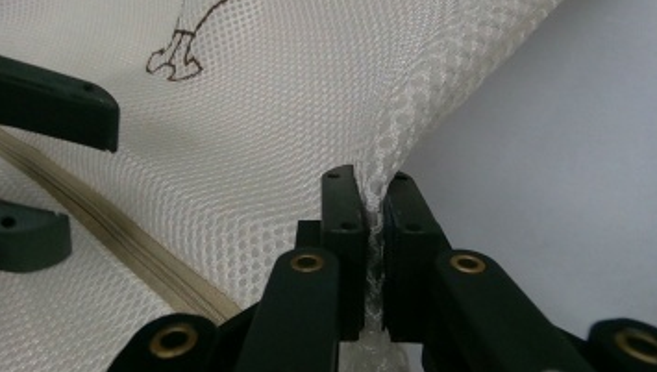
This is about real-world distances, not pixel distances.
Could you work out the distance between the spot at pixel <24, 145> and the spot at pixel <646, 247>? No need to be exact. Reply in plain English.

Straight-line distance, the spot at pixel <24, 145> to the spot at pixel <646, 247>: 11 inches.

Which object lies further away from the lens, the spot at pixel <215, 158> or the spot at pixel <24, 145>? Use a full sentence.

Of the two, the spot at pixel <215, 158> and the spot at pixel <24, 145>, the farther is the spot at pixel <24, 145>.

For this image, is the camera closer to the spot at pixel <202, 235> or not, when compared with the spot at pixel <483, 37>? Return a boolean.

False

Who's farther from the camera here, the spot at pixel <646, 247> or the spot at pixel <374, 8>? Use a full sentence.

When the spot at pixel <646, 247> and the spot at pixel <374, 8> are compared by camera distance, the farther is the spot at pixel <374, 8>.

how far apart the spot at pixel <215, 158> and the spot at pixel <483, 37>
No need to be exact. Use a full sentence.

Going straight from the spot at pixel <215, 158> to the spot at pixel <483, 37> covers 5 inches.

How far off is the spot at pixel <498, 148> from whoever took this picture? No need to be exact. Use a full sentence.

The spot at pixel <498, 148> has a depth from the camera of 6 inches.

